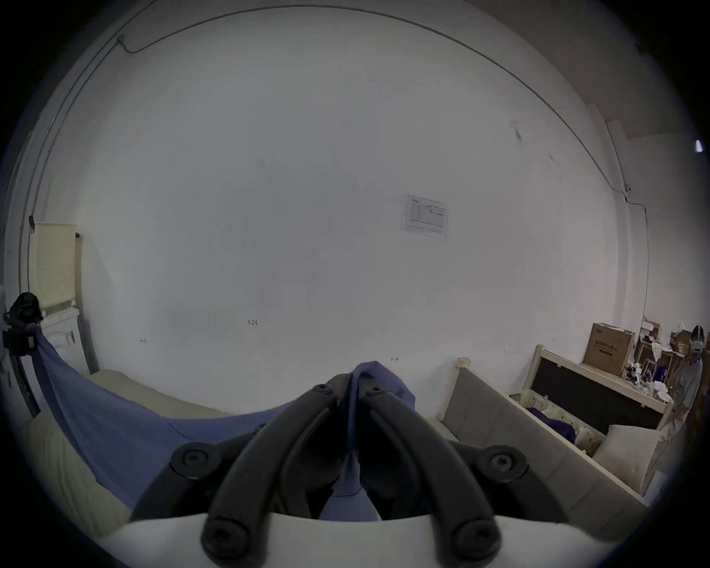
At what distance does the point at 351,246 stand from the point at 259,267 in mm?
358

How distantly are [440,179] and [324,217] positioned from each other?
1.816 feet

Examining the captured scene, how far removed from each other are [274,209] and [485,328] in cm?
114.9

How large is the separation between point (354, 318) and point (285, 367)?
355 millimetres

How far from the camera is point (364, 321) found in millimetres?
838

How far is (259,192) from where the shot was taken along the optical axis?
2.311ft

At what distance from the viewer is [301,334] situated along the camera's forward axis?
0.797m

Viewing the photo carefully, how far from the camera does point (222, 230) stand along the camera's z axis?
693 millimetres

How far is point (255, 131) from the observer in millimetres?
660

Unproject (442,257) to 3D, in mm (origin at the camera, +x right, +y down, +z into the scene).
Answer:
(384, -117, 871)

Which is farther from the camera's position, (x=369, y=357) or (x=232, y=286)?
(x=369, y=357)

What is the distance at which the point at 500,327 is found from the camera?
3.240 ft

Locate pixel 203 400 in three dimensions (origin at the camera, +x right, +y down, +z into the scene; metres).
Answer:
(-0.724, 0.556, 0.733)

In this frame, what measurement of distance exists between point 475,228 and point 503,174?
436mm

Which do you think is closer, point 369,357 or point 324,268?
point 324,268

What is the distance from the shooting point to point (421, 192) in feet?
2.695

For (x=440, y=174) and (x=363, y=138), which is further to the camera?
(x=440, y=174)

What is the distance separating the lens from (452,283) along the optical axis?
0.893 meters

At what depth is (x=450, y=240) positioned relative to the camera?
870mm

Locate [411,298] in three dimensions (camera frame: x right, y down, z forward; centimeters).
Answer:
(23.7, 5.8, 86.4)

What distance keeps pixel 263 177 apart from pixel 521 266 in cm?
138.9
